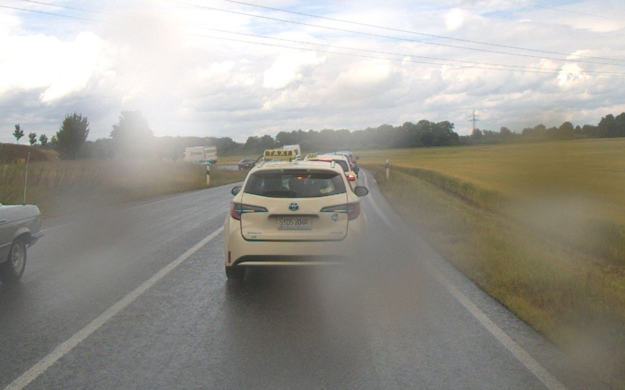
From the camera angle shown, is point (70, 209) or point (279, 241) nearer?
point (279, 241)

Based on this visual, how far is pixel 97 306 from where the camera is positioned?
8.12 meters

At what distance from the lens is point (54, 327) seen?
710 centimetres

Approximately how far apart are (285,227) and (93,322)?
2337 millimetres

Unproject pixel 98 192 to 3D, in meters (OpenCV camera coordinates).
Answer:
(-9.05, -0.10, 33.07)

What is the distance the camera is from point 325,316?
25.4ft

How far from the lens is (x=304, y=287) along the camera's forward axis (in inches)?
359

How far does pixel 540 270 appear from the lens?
10.2m

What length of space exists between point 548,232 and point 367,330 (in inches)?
512

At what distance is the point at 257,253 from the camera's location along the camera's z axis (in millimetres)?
8725

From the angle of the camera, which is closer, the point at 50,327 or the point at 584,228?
the point at 50,327

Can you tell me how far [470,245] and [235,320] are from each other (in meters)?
5.57

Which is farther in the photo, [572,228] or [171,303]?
[572,228]

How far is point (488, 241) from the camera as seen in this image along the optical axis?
45.0 feet

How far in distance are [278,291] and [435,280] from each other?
212 cm

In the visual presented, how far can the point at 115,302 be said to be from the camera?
837cm

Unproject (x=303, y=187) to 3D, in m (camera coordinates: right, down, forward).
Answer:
(-0.11, -0.09, 9.36)

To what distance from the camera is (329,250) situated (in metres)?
8.71

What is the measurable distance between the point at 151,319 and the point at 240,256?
139 cm

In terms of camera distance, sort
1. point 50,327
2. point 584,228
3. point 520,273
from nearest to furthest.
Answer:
point 50,327 < point 520,273 < point 584,228

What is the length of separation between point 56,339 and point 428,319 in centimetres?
341

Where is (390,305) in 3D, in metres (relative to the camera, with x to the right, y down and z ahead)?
(0.86, 1.15, 8.66)

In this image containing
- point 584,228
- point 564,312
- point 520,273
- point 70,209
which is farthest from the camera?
point 70,209
